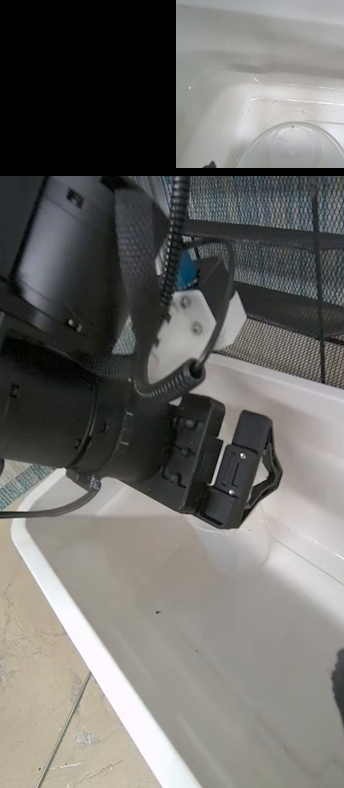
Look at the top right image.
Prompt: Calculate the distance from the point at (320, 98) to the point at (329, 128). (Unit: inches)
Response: Around 1.3 in, point to point.

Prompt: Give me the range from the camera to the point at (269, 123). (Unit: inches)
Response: Estimated at 8.7 in.

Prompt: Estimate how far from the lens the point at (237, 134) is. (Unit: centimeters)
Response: It's roughly 22.6 cm from the lens.

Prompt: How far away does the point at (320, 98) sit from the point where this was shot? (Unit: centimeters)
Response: The point at (320, 98) sits about 21.3 cm away.

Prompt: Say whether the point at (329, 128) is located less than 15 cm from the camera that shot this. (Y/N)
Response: N

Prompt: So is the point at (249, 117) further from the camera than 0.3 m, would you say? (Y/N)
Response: N

